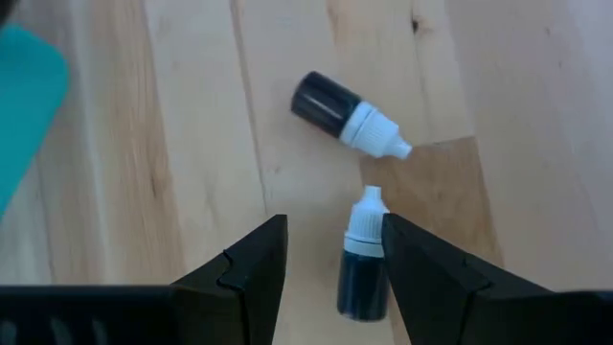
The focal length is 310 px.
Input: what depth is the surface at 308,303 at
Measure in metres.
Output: about 0.132 metres
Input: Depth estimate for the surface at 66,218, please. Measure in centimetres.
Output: about 15.8 centimetres
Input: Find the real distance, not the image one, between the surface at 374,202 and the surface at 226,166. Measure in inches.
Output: about 2.7 inches
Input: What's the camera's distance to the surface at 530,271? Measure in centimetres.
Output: about 11.5 centimetres
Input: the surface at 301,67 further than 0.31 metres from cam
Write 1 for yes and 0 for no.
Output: 0
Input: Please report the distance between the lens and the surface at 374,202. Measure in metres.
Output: about 0.115 metres
